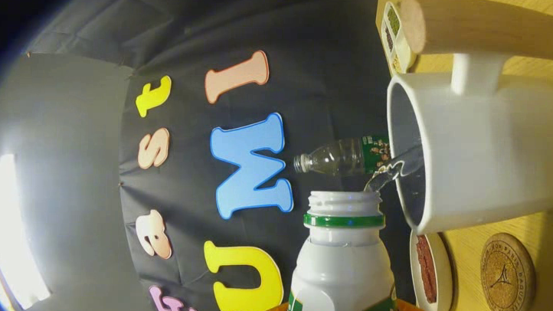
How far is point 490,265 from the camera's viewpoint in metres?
0.13

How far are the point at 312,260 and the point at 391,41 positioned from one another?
19.64 inches

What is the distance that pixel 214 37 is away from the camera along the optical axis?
1063mm

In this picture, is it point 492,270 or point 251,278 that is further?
point 251,278

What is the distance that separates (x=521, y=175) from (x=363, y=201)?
6.4cm

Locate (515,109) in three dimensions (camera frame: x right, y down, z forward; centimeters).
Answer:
(7.3, -2.3, 5.3)

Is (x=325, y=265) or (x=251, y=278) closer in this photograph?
(x=325, y=265)

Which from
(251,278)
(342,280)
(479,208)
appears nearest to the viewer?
(479,208)

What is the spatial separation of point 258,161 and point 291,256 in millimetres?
378

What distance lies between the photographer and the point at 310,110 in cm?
81.6

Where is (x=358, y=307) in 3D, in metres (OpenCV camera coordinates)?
(0.030, 0.069, 0.078)

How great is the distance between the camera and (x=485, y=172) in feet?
0.19

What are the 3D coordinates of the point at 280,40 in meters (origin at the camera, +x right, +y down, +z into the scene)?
(-0.017, -0.527, 0.917)

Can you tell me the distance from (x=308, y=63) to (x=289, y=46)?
13.7 centimetres

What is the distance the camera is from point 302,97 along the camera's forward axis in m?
0.84

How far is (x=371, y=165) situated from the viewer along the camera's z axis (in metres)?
0.32

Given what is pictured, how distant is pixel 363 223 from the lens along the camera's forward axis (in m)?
0.09

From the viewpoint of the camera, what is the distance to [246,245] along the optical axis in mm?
817

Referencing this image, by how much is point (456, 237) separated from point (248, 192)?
2.271 ft

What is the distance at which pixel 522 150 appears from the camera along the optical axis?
0.05 metres

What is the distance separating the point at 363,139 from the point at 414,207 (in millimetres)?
253

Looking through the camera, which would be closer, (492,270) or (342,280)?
(342,280)

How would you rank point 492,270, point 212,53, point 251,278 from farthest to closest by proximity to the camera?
point 212,53 > point 251,278 > point 492,270
